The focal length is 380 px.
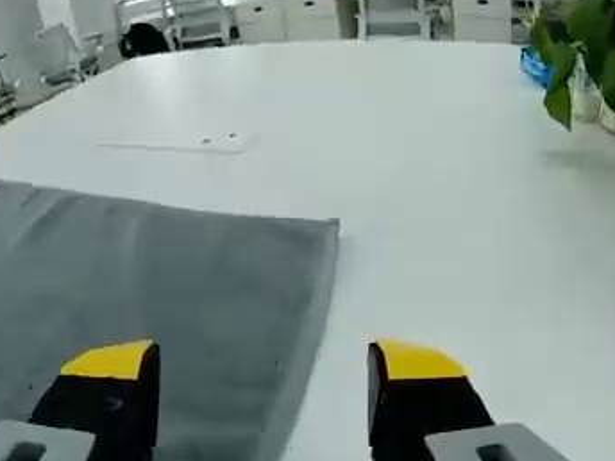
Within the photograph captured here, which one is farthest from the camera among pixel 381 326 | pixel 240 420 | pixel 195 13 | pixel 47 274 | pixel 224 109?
pixel 195 13

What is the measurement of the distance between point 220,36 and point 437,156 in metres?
2.89

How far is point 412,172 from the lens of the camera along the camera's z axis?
0.36 meters

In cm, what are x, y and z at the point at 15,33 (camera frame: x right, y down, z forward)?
(-368.4, -243.7, 326.9)

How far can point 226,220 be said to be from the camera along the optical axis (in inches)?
12.85

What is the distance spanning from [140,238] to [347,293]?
187 mm

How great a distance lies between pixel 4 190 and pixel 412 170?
0.54 meters

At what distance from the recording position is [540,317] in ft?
0.71

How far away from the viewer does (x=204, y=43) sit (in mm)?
2766

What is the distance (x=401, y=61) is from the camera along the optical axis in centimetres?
68.1

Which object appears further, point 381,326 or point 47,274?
point 47,274

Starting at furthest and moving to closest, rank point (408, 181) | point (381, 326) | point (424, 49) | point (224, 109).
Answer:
point (424, 49)
point (224, 109)
point (408, 181)
point (381, 326)

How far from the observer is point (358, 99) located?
0.53 meters

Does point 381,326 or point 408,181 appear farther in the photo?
point 408,181

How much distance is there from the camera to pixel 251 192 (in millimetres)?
361

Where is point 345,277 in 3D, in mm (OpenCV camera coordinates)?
(27, 34, 267)

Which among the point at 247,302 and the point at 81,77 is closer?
the point at 247,302

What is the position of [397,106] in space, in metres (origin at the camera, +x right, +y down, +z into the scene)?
(0.129, -0.168, 0.497)

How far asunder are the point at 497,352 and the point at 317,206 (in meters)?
0.20

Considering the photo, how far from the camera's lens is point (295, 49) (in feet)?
2.76

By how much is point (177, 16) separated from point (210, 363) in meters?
3.20

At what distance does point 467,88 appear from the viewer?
0.54 meters

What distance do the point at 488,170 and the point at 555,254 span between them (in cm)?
12.7
